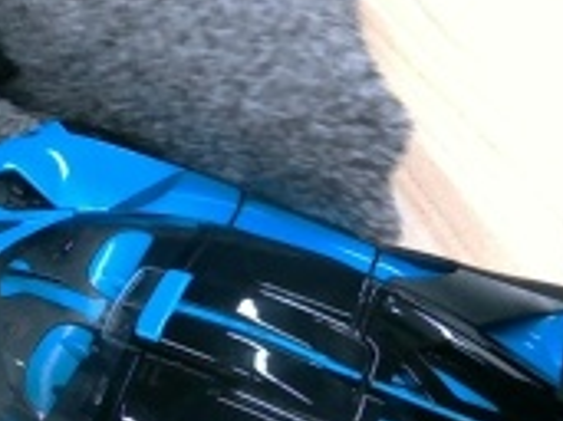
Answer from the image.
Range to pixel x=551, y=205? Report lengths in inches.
about 6.3in
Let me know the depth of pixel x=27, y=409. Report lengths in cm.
about 9.1cm
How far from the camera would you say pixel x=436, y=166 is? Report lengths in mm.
about 164mm
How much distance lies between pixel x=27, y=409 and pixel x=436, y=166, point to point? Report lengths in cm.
about 10.6cm
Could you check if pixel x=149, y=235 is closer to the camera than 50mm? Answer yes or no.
no
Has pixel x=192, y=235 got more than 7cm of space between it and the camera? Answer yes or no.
yes
